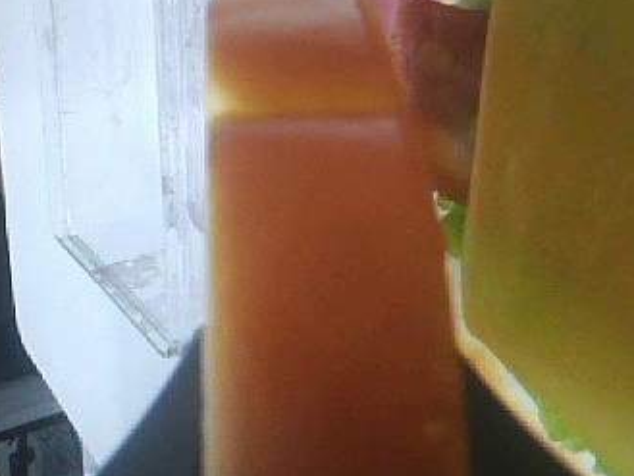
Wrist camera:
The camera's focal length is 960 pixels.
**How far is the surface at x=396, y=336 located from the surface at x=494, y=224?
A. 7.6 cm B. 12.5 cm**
B.

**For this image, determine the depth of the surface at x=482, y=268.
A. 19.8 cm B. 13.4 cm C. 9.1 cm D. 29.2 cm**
A.

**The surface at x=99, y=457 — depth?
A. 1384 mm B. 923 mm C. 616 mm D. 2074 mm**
C.

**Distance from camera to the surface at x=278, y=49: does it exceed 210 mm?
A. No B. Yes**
A.

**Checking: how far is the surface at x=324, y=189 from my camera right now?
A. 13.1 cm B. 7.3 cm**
B.

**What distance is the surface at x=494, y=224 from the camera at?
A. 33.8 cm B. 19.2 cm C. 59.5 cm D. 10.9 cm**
B.

